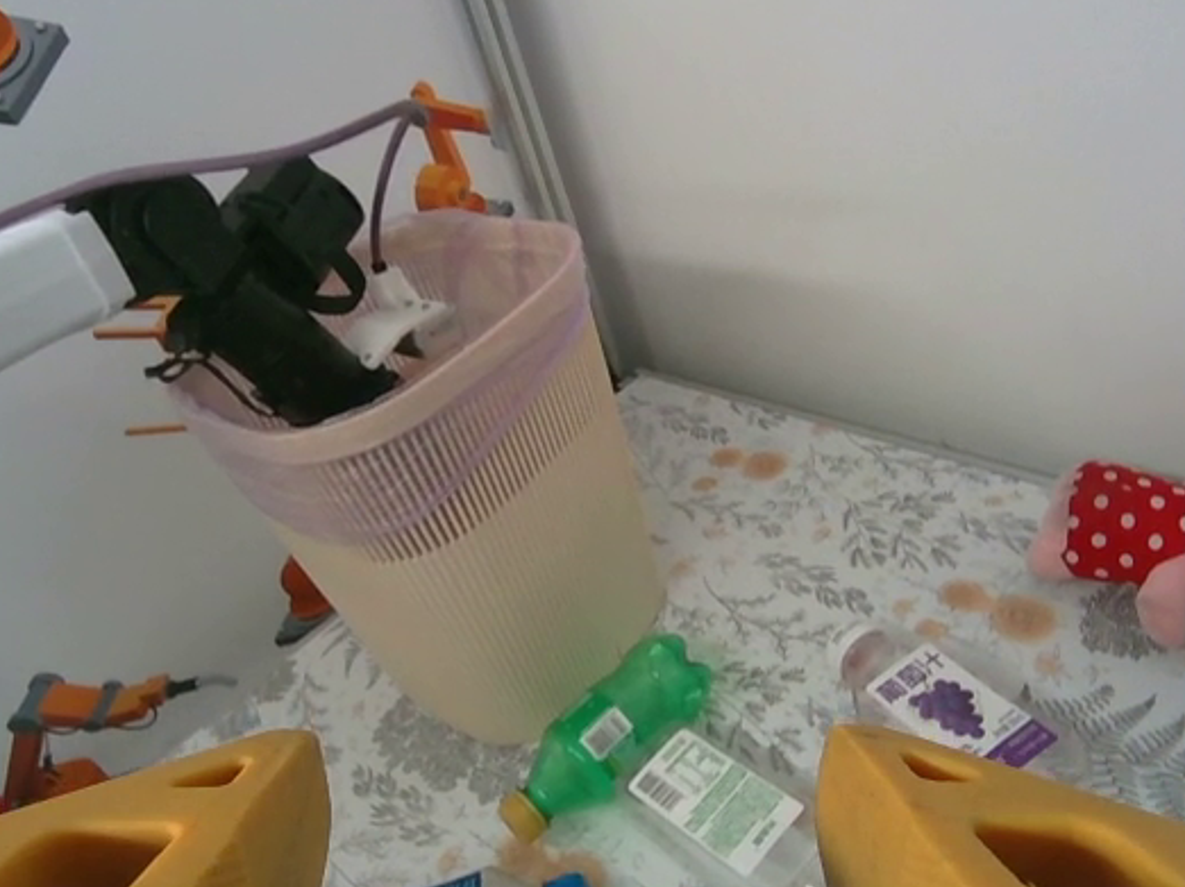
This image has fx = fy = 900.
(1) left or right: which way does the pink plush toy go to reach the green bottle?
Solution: left
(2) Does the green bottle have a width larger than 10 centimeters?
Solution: no
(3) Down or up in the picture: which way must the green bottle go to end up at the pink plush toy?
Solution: up
